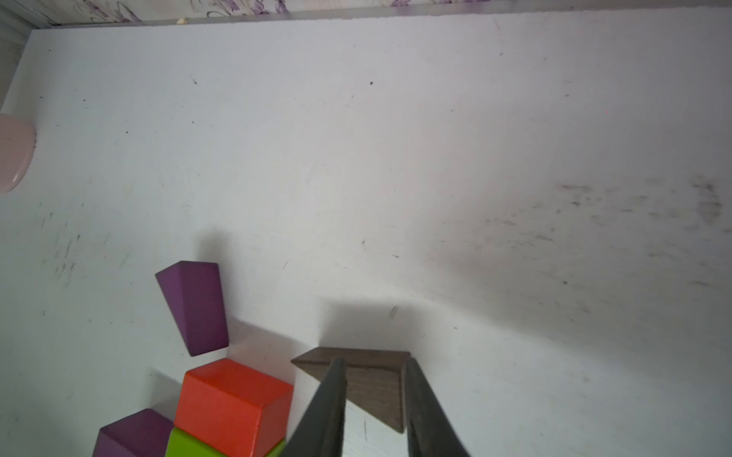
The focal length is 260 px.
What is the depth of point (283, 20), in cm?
22.7
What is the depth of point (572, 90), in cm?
14.2
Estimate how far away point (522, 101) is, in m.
0.149
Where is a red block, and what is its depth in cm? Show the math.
Location: (235, 402)
Endpoints: (182, 389), (286, 430)
Apparent size = √((286 - 182)² + (430 - 389)²) = 112 px
Real size ≈ 6.5 cm
Distance from the camera = focal length × real size / apparent size = 260 × 6.5 / 112 = 15.1 cm
